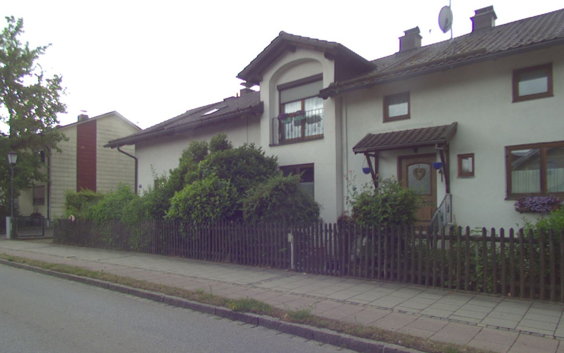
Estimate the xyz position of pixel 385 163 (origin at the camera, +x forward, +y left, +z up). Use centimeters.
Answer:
(1228, -298, 36)

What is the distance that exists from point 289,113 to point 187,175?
13.6 ft

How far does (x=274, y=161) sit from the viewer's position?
13377 millimetres

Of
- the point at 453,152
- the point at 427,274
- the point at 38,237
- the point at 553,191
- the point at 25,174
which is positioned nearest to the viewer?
the point at 427,274

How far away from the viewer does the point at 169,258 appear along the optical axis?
35.9ft

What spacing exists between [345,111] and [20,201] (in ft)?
91.2

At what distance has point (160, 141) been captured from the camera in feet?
62.2

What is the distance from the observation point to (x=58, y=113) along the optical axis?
85.4 ft

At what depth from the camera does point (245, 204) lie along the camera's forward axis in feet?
32.0

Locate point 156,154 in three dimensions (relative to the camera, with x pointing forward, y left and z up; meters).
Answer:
(19.12, 6.03, 1.05)

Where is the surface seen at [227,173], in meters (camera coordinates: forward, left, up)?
(11.89, 1.60, 0.09)

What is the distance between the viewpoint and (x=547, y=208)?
9.71 m

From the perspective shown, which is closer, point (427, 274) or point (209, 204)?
point (427, 274)

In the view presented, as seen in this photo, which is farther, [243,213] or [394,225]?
[243,213]

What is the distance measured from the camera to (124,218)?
1249 cm

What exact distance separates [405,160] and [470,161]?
198 centimetres

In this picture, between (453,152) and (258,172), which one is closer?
(453,152)

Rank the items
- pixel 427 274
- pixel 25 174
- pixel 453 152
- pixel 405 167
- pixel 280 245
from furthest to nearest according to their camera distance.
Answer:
pixel 25 174
pixel 405 167
pixel 453 152
pixel 280 245
pixel 427 274

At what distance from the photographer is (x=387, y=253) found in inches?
293

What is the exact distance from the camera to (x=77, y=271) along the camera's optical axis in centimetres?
840

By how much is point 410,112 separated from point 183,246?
23.9 feet

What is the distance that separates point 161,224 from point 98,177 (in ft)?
64.8

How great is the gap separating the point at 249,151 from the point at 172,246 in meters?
3.76
